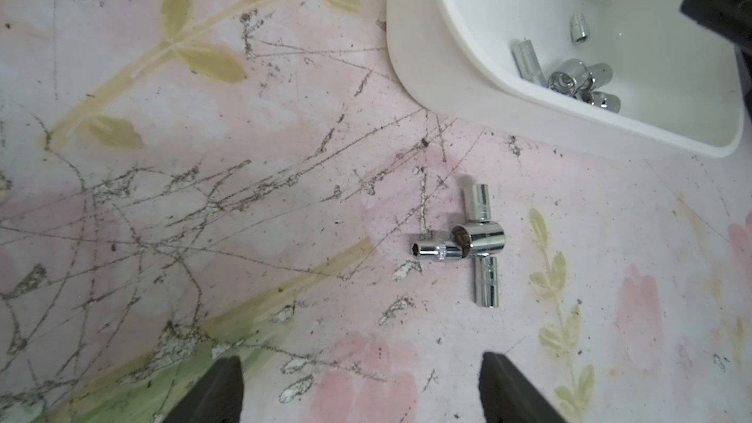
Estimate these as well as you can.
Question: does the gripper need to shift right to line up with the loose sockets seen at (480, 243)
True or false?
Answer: true

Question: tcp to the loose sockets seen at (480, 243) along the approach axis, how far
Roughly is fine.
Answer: approx. 9 cm

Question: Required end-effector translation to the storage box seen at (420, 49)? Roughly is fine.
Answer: 3 cm right, then 6 cm up, then 11 cm forward

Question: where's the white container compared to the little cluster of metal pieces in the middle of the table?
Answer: the white container is just above and to the right of the cluster, next to it.

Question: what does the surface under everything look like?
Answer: it's a worn, scratched pale pinkish surface with a faded floral and leaf pattern.

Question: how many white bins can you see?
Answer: just one

